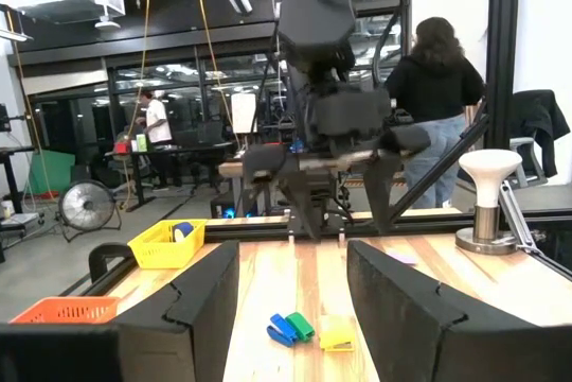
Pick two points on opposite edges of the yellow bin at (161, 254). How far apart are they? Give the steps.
Physical size ≈ 15.1 cm
Edges: (129, 245), (203, 243)
Size in pixels = √((203 - 129)² + (245 - 243)²) = 74 px
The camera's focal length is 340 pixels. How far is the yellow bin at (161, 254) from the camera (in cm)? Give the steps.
Depth = focal length × physical size / size in pixels = 340 × 15.1 / 74 = 69.4 cm
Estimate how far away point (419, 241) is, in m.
0.69
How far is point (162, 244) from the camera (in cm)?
64.6
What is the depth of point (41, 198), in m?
4.91
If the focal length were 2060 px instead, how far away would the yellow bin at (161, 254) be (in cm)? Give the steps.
Depth = focal length × physical size / size in pixels = 2060 × 15.1 / 74 = 420.4 cm
